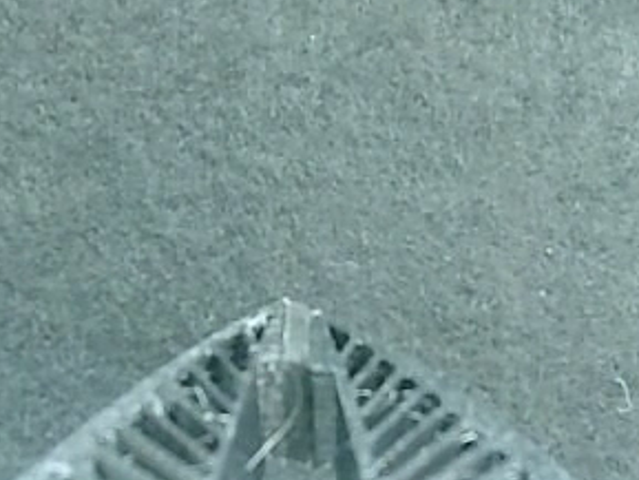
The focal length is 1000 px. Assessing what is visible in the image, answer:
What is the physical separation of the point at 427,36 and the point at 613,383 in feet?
0.20

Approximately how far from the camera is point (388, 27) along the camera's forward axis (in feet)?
0.53

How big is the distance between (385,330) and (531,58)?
50 mm

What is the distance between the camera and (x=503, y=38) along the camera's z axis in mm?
161

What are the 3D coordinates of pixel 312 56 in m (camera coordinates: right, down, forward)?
(-0.001, -0.030, 0.160)

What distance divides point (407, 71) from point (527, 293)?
4.0 cm

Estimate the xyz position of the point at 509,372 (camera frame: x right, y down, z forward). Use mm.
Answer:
(29, 20, 152)

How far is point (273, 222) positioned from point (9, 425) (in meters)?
0.05

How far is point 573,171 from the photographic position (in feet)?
0.52

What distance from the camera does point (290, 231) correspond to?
15.6cm

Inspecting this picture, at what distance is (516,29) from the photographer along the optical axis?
16.1 cm

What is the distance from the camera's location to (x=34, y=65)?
16.0 cm

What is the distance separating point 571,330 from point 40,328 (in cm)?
8.0

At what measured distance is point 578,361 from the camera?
15.2 centimetres

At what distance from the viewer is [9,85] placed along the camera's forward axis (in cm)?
16.0

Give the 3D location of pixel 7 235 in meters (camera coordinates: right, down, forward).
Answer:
(-0.048, -0.001, 0.155)

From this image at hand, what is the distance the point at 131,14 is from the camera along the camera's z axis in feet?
0.53

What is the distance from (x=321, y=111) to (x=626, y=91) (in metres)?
0.05
